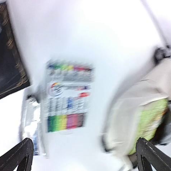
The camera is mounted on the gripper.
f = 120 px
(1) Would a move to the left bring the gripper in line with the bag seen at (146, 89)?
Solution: No
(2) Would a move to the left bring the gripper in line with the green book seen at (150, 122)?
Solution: No
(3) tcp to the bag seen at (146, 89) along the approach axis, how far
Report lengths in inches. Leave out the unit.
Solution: 7.9
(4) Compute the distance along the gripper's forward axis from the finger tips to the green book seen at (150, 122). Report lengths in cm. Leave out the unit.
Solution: 18.6
